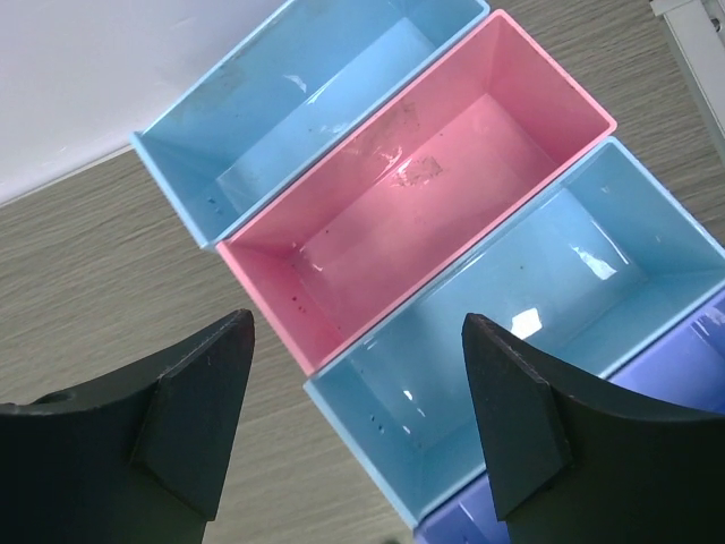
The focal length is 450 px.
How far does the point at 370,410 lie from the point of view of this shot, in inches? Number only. 9.1
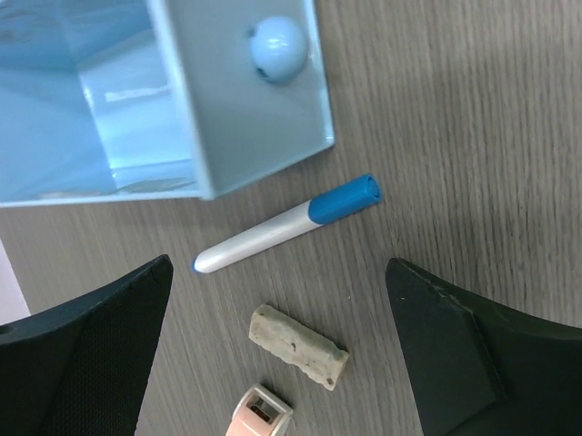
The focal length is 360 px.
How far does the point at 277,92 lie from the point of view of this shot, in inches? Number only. 4.7
